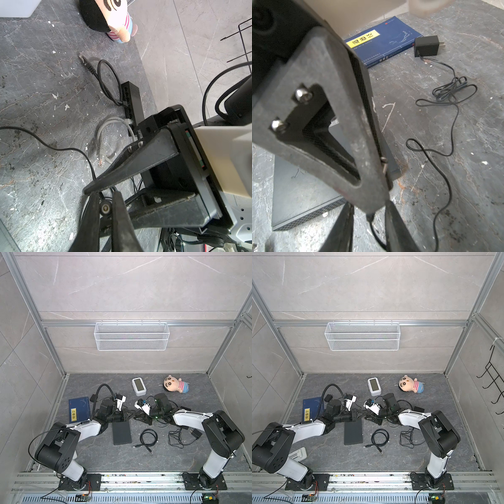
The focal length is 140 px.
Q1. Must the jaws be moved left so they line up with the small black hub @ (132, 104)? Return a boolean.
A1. False

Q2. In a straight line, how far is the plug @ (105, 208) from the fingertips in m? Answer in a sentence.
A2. Measured from the fingertips, the plug @ (105, 208) is 0.014 m away.

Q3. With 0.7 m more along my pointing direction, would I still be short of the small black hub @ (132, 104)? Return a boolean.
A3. False

